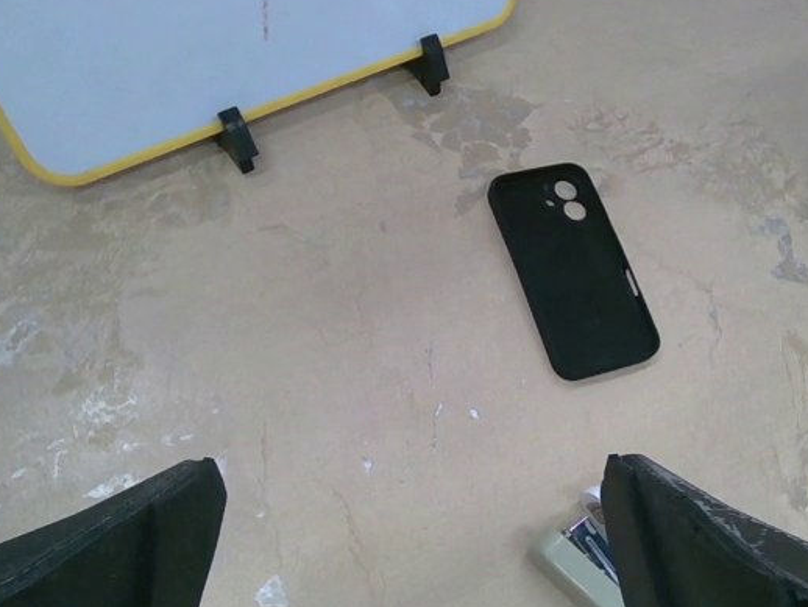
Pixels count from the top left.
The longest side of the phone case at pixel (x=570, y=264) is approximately 6.0 inches.
